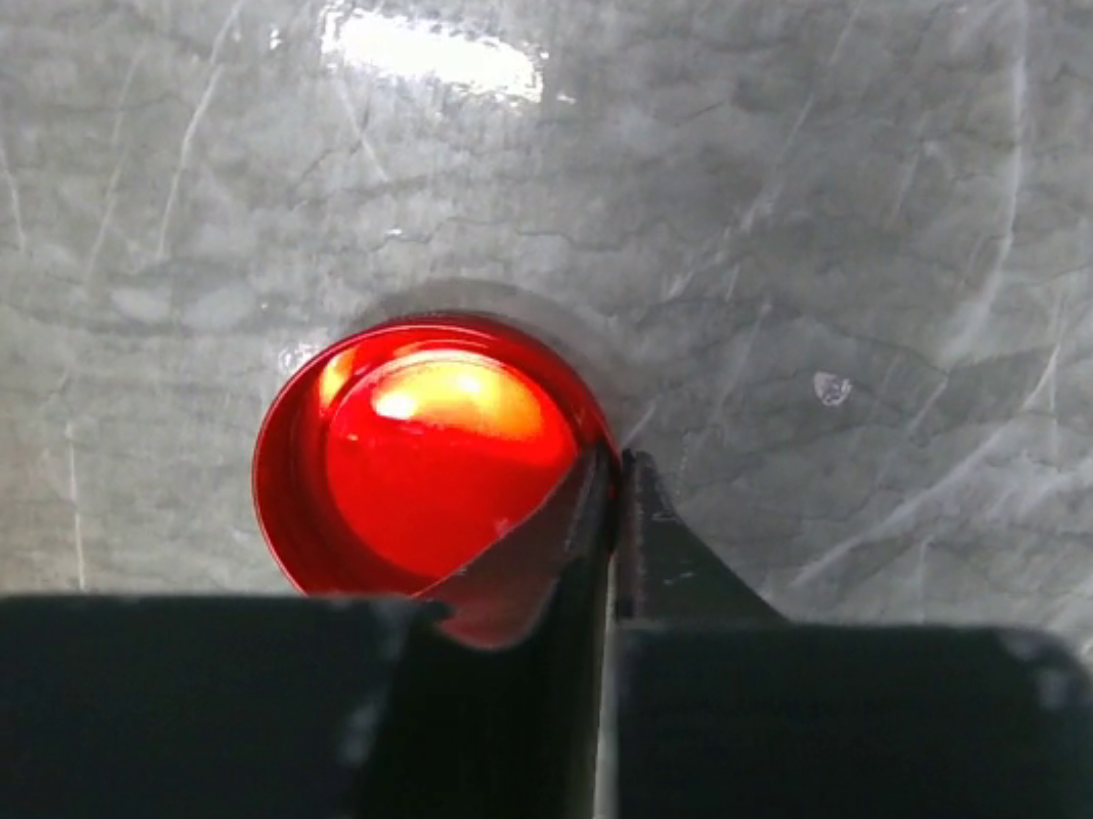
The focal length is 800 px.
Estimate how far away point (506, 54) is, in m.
0.131
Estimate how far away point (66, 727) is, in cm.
3.1
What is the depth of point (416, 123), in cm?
13.4
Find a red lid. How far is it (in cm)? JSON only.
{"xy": [424, 433], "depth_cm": 15.0}
